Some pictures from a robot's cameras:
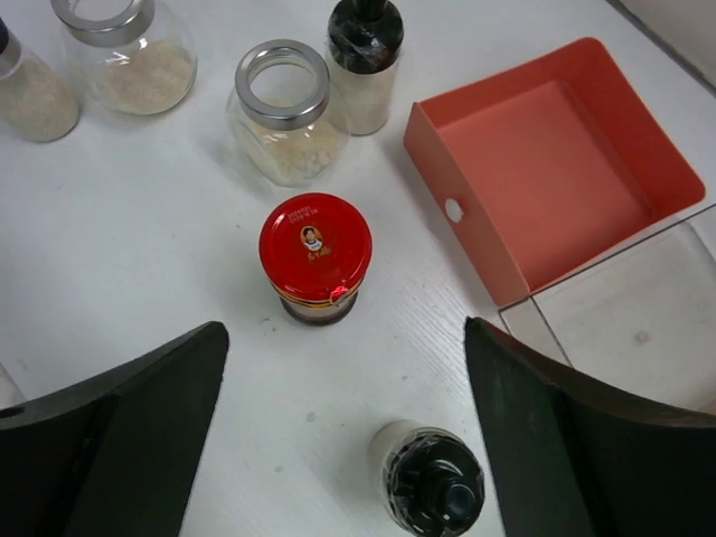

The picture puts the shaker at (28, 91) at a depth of 0.348 metres.
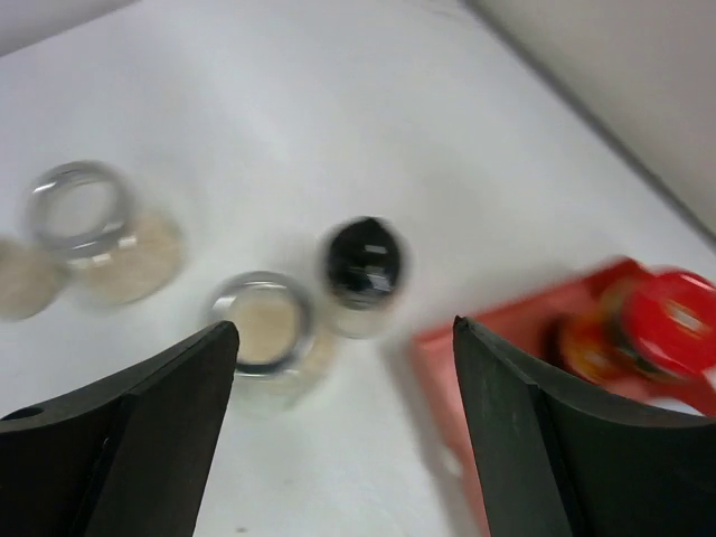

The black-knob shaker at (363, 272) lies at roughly 0.272 metres from the camera.
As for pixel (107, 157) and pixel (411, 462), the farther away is pixel (107, 157).
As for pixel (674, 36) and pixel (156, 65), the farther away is pixel (156, 65).
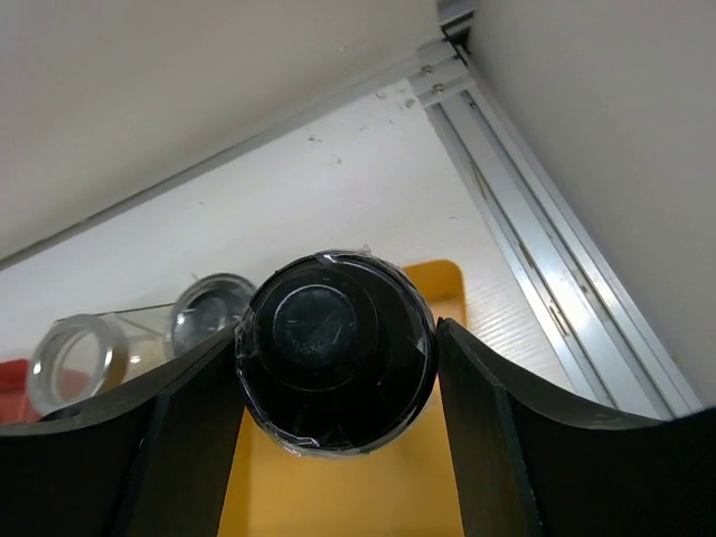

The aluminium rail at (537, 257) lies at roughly 0.339 metres from the camera.
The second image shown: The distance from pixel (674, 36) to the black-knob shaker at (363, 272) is 0.355 metres.
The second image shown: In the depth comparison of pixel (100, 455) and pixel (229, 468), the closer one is pixel (100, 455).
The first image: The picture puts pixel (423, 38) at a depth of 0.457 metres.
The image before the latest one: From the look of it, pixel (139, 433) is 0.085 metres from the camera.
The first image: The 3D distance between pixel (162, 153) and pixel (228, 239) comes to 0.105 metres.
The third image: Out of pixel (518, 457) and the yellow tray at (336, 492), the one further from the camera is the yellow tray at (336, 492).
